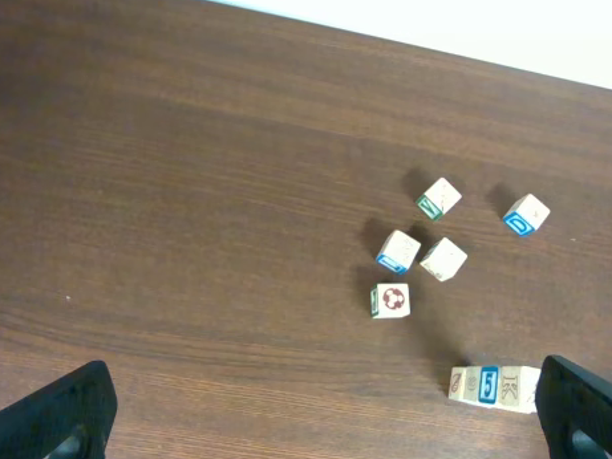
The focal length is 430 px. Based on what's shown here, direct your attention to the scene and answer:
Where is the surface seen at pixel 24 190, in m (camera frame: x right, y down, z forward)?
(-0.278, -0.039, 0.439)

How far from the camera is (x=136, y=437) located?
382mm

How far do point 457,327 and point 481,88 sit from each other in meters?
0.305

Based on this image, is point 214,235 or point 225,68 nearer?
point 214,235

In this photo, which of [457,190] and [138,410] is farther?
[457,190]

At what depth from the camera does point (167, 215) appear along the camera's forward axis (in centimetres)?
44.5

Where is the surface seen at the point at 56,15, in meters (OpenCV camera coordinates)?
(-0.285, -0.246, 0.506)

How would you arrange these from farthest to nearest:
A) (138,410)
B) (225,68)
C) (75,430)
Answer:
(225,68)
(138,410)
(75,430)

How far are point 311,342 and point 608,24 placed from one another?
1.595ft

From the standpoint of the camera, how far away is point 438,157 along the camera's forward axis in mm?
498

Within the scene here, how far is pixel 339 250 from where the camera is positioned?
452mm

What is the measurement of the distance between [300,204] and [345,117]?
12.3 centimetres

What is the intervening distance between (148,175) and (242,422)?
262 millimetres

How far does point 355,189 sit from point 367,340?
0.163 m

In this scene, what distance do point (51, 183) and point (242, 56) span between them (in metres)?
0.250

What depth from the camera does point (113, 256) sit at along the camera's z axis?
1.401 feet

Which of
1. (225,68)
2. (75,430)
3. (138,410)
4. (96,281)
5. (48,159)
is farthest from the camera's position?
(225,68)

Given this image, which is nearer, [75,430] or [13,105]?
[75,430]

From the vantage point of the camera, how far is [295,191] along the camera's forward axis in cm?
46.7

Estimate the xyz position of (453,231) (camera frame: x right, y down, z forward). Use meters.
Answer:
(0.164, 0.002, 0.471)

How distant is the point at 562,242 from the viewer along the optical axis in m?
0.481

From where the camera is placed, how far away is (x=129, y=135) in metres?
0.468

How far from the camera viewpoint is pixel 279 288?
0.433m
